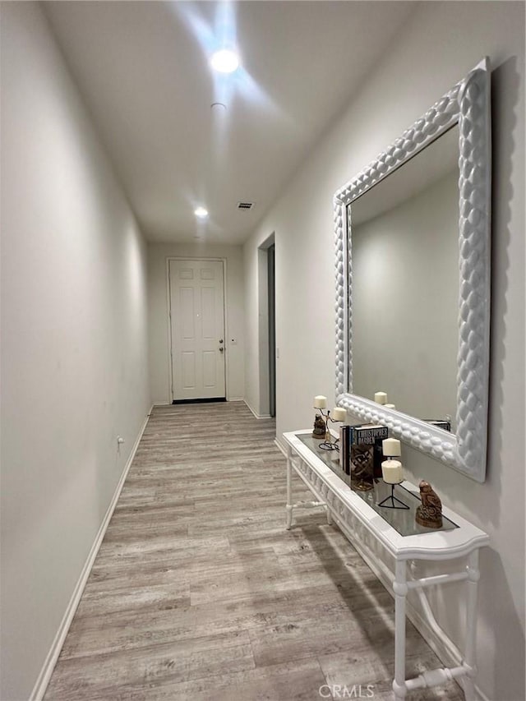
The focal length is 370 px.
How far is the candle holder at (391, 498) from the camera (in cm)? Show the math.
Endpoints: (377, 505), (408, 505)
Physical size ~ 12.0 cm
Size in the image = 408 - 377 = 31 px
Depth = focal length * physical size / size in the image = 370 * 12.0 / 31 = 143.2 cm
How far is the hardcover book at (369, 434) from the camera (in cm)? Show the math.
Endpoints: (350, 434), (388, 434)
Physical size ~ 17.2 cm
Size in the image = 388 - 350 = 38 px
Depth = focal length * physical size / size in the image = 370 * 17.2 / 38 = 167.5 cm
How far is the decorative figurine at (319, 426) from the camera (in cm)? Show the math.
Endpoints: (320, 415), (317, 439)
Physical size ~ 14.8 cm
Size in the image = sqrt((320 - 317)**2 + (439 - 415)**2) = 24 px
Depth = focal length * physical size / size in the image = 370 * 14.8 / 24 = 228.2 cm
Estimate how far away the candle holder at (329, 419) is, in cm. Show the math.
Endpoints: (324, 396), (322, 449)
Physical size ~ 31.2 cm
Size in the image = sqrt((324 - 322)**2 + (449 - 396)**2) = 53 px
Depth = focal length * physical size / size in the image = 370 * 31.2 / 53 = 217.8 cm
